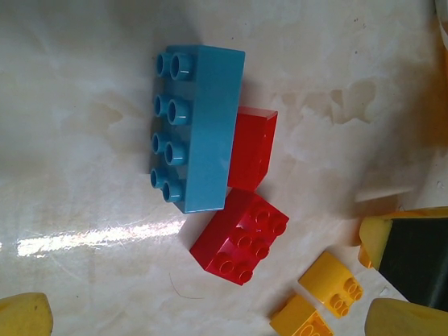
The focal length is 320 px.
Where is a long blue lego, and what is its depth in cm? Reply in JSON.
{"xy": [197, 106], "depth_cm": 11.4}
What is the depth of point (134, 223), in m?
0.16
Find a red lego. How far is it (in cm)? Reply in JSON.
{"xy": [238, 238], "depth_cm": 16.2}
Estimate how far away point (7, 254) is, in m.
0.13
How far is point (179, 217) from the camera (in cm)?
16.7
